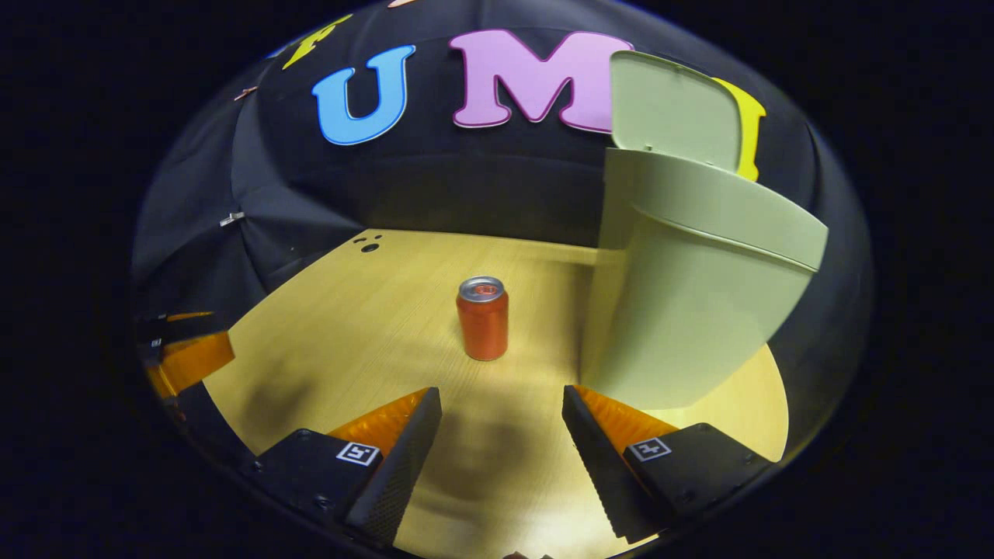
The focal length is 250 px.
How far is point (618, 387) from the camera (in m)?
0.215
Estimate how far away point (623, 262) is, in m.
0.174
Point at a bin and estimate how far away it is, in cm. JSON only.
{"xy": [692, 303], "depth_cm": 13.2}
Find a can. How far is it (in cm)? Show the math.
Pixel: (483, 319)
Opposite edges: (459, 319), (508, 319)
Size in the image = 508 - 459 = 49 px
Physical size ~ 5.8 cm
Distance = focal length * physical size / size in the image = 250 * 5.8 / 49 = 29.6 cm
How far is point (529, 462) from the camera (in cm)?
19.7
